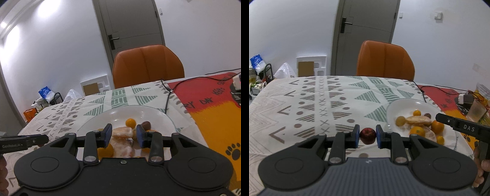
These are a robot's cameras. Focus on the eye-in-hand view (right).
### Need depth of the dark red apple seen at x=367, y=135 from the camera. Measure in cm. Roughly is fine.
Looking through the camera, the dark red apple seen at x=367, y=135 is about 12 cm away.

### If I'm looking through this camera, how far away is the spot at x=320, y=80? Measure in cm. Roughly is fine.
Measured from the camera, the spot at x=320, y=80 is 40 cm away.

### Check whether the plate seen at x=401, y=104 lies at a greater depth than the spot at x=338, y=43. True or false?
False

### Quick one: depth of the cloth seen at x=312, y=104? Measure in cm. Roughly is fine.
In camera coordinates, the cloth seen at x=312, y=104 has a depth of 28 cm.

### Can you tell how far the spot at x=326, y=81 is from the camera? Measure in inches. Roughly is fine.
The camera is separated from the spot at x=326, y=81 by 16 in.

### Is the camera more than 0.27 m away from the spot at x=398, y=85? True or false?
True

